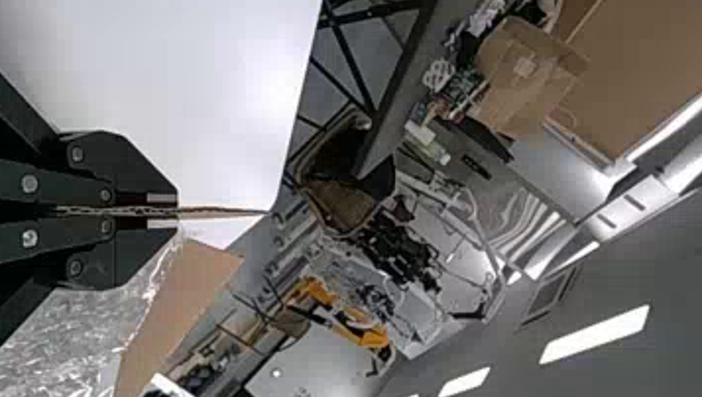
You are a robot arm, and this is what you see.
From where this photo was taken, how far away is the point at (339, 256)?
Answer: 520.3 cm, roughly.
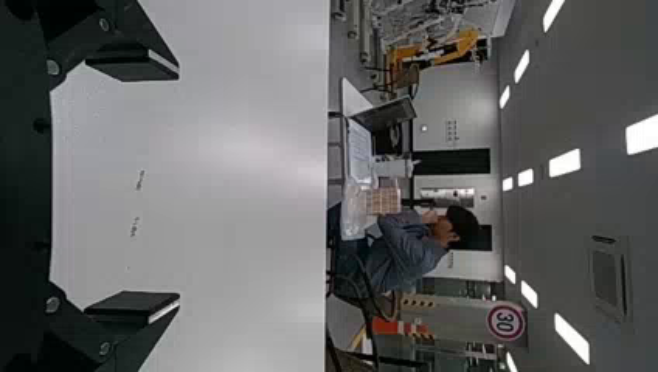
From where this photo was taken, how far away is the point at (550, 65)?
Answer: 530.5 cm, roughly.
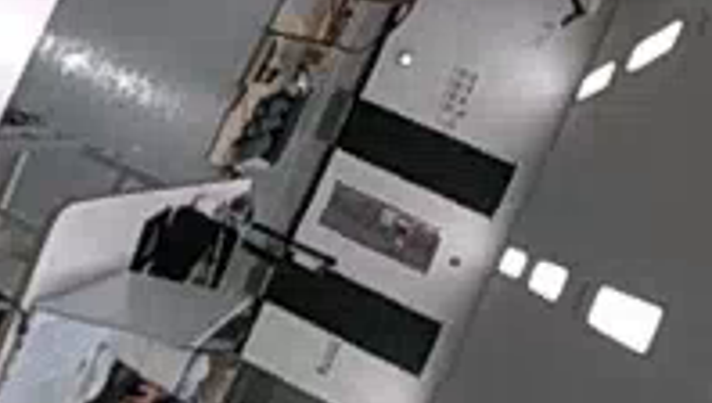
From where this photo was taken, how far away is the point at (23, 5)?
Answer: 47.7 cm, roughly.
